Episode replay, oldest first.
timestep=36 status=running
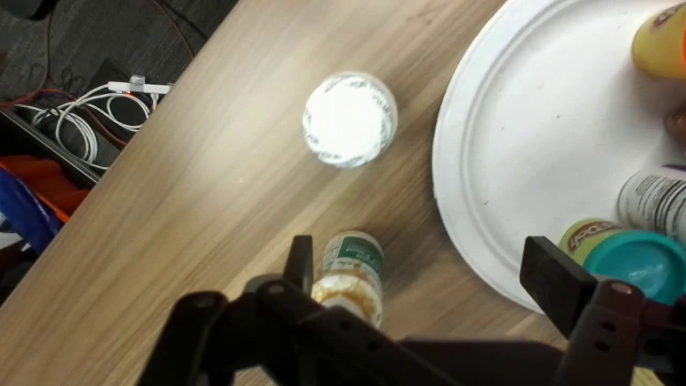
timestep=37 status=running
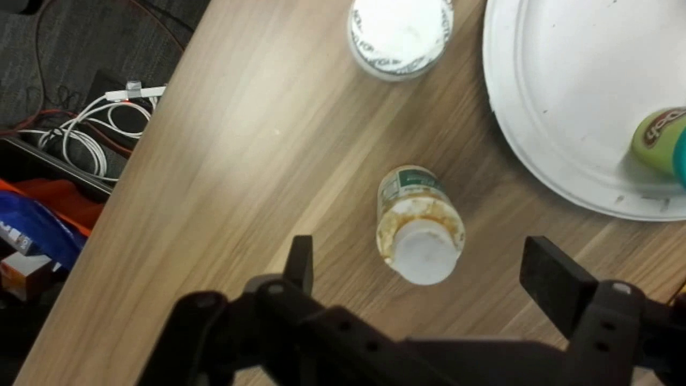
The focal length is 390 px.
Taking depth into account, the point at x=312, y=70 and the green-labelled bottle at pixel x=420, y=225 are 4.9 inches apart.
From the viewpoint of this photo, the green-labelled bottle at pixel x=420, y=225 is 6.6 inches away.
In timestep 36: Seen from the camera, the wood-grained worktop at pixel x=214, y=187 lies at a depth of 10.7 inches.
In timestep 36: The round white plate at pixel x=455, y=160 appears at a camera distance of 9.1 inches.
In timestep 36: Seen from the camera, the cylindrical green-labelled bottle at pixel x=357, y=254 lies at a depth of 8.9 inches.
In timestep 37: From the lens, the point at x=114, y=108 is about 53.2 inches away.
